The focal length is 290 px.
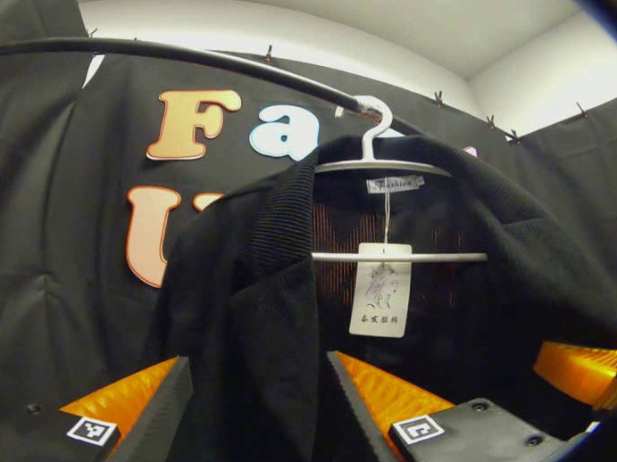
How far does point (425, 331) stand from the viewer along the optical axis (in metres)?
0.213

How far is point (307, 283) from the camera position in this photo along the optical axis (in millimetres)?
218

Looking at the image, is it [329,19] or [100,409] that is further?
[329,19]

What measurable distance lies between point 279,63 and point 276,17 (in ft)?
2.221

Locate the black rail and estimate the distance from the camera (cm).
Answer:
(187, 56), 19.9 cm

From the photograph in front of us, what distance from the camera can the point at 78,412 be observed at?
57 mm

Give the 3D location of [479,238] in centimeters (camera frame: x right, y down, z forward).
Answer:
(14.1, 0.7, 20.3)

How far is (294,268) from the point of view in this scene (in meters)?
0.219

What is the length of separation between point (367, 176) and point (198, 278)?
195 millimetres

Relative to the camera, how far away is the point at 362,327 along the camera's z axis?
23.3 centimetres

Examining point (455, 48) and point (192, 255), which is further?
point (455, 48)

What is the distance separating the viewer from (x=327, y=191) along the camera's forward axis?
0.874 ft

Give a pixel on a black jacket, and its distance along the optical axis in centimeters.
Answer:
(492,261), 18.7 centimeters

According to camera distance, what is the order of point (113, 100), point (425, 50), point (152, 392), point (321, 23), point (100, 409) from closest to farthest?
point (100, 409) → point (152, 392) → point (113, 100) → point (321, 23) → point (425, 50)

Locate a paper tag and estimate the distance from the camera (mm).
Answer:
(380, 301), 235 mm

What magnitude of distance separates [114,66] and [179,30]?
16.05 inches

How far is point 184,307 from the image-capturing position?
0.246 metres

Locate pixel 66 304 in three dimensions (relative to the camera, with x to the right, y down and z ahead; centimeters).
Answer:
(-73.0, 26.8, 61.6)

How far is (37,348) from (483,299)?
1.011 metres

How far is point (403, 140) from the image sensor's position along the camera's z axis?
10.19 inches
